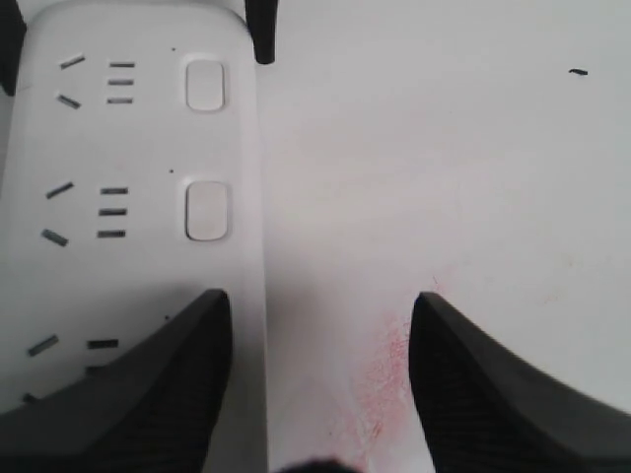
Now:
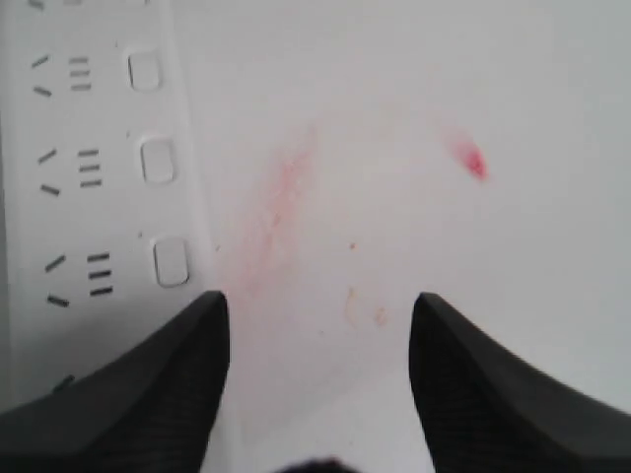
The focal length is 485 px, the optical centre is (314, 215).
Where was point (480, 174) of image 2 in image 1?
out of view
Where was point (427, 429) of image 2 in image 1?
on the gripper
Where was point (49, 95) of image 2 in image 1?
[65, 238]
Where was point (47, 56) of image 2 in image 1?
[72, 175]
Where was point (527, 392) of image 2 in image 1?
on the gripper
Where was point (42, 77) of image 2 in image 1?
[59, 208]
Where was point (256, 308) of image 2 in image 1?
out of view
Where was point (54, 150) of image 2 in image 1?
[56, 332]
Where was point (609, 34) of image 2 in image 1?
out of view
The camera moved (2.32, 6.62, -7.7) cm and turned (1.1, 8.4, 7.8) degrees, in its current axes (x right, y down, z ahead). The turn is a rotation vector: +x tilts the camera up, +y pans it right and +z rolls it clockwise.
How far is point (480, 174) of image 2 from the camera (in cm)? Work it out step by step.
In image 1: out of view, so can't triangulate
Estimated depth ≈ 26.3 cm
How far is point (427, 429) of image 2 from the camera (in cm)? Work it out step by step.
In image 1: it moves with the camera, so can't triangulate
Estimated depth ≈ 10.7 cm
